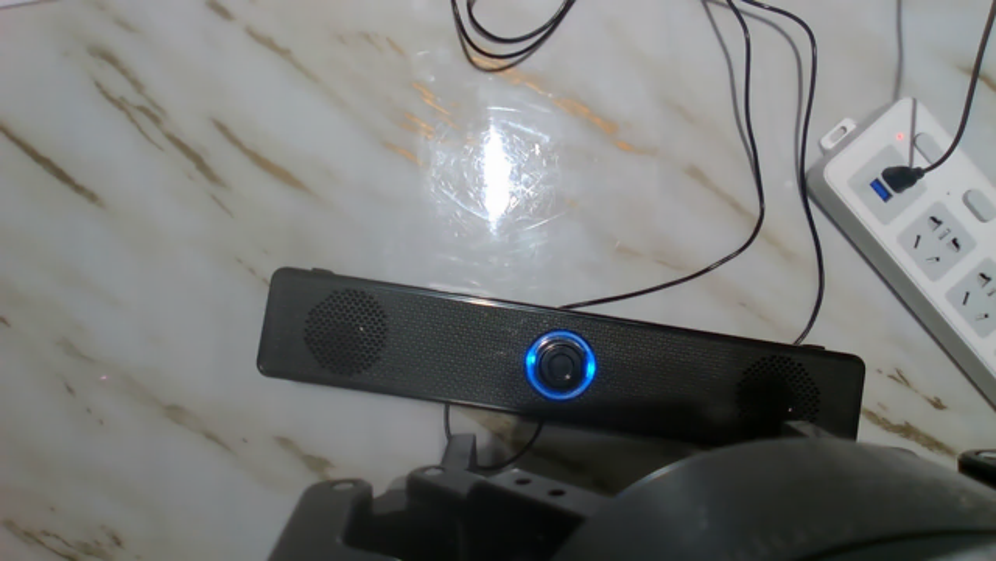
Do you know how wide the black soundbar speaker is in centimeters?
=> 5.8
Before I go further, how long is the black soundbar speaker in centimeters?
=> 31.2
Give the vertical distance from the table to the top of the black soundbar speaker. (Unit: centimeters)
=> 6.1
